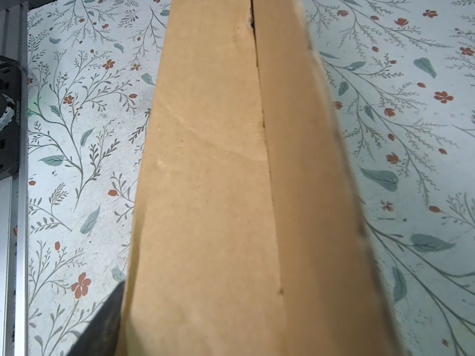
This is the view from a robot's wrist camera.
how much left or right till im lined up with the box at x=255, y=305
I need it in inches.
0.6 to the right
